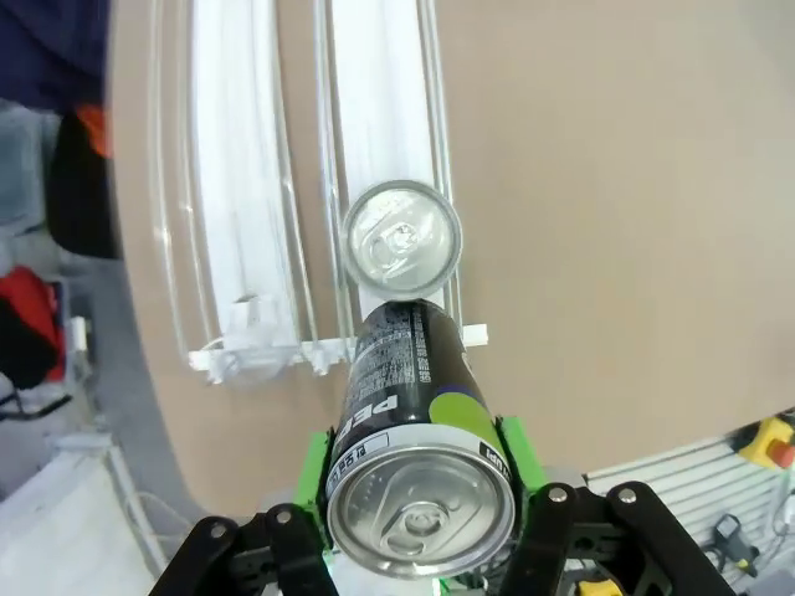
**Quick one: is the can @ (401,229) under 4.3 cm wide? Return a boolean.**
False

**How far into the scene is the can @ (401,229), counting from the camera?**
19.8 cm

